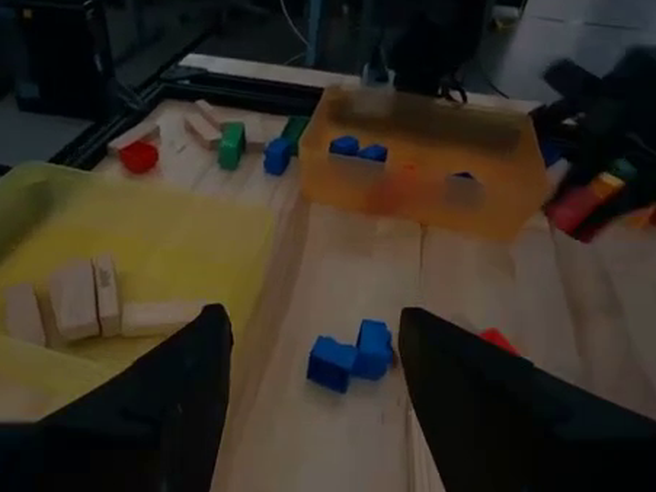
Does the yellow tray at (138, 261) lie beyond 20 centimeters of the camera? yes
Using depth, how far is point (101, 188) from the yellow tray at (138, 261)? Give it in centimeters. 8 centimeters
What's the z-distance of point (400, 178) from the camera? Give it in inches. 20 inches
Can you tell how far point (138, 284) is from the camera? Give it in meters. 0.41 meters
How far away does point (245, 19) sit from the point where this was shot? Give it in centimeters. 360 centimeters
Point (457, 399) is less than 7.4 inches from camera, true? yes
